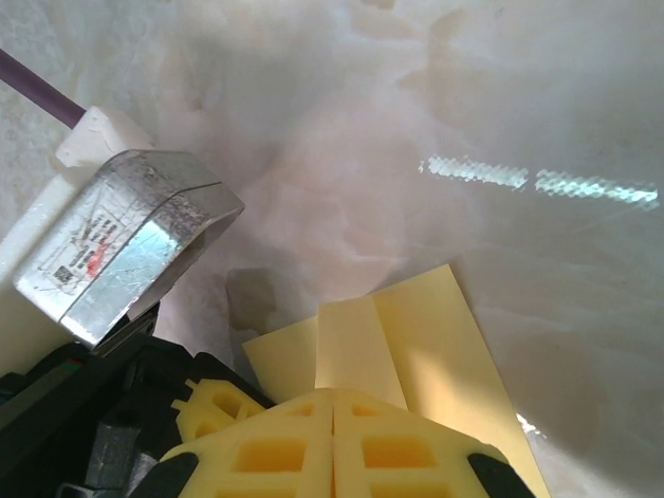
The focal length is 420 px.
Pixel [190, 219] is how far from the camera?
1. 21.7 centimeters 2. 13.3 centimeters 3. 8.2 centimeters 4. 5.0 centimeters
3. 8.2 centimeters
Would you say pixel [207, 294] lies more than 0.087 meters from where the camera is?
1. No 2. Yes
2. Yes
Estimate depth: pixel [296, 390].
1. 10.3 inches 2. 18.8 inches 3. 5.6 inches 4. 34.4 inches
3. 5.6 inches
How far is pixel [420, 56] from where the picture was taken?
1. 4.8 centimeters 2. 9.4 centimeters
2. 9.4 centimeters
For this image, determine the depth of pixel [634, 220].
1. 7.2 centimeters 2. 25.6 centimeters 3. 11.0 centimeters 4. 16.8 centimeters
1. 7.2 centimeters
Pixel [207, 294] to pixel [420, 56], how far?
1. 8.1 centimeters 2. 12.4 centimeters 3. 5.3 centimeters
2. 12.4 centimeters
